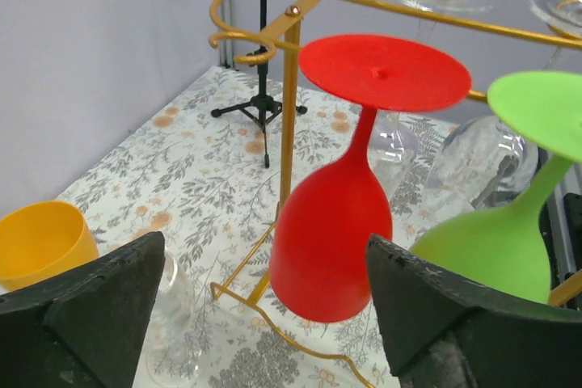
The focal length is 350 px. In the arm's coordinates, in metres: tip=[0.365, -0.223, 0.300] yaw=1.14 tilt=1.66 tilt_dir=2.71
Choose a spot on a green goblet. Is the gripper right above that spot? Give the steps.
Green goblet: pixel (487, 246)
Going straight down, the gripper lands: below the picture
Offset right in the picture ≈ 0.112 m
Offset up in the picture ≈ 0.012 m
Picture right, in the arm's axes = (cos(yaw), sin(yaw)) = (cos(1.14), sin(1.14)) = (0.418, 0.909)
Picture up, in the arm's axes = (-sin(yaw), cos(yaw)) = (-0.909, 0.418)
Move = offset right · picture right + offset up · picture up = 0.112 · (0.418, 0.909) + 0.012 · (-0.909, 0.418) = (0.036, 0.107) m
Goal = tip + move = (0.365, -0.223) + (0.036, 0.107) = (0.401, -0.116) m
Length of the move = √(0.036² + 0.107²) = 0.113 m
Lined up (within 0.02 m)? 0.113 ≥ 0.02, so no
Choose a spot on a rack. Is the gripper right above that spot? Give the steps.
Rack: pixel (285, 26)
Going straight down, the gripper lands: below the picture
Offset right in the picture ≈ 0.014 m
Offset up in the picture ≈ 0.123 m
Picture right, in the arm's axes = (cos(yaw), sin(yaw)) = (cos(1.14), sin(1.14)) = (0.418, 0.909)
Picture up, in the arm's axes = (-sin(yaw), cos(yaw)) = (-0.909, 0.418)
Move = offset right · picture right + offset up · picture up = 0.014 · (0.418, 0.909) + 0.123 · (-0.909, 0.418) = (-0.106, 0.064) m
Goal = tip + move = (0.365, -0.223) + (-0.106, 0.064) = (0.259, -0.159) m
Length of the move = √((-0.106)² + 0.064²) = 0.124 m
Lined up (within 0.02 m)? 0.124 ≥ 0.02, so no
